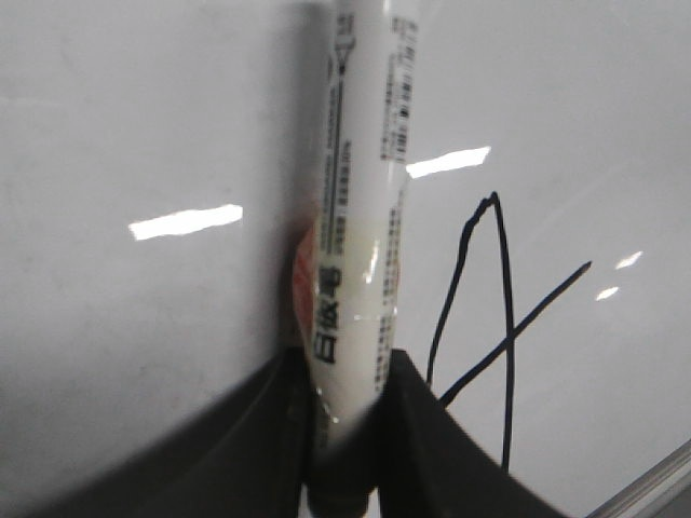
> Which is farther from the spot the photo was taken from, the surface at column 499, row 350 or the surface at column 466, row 118?
The surface at column 499, row 350
> Less than 20 centimetres between the lens and the surface at column 198, row 367? Write 1 for yes and 0 for no.
1
> What depth would a depth sensor at the camera report for the surface at column 164, row 385 (centimeters)?
Approximately 9.6 centimetres
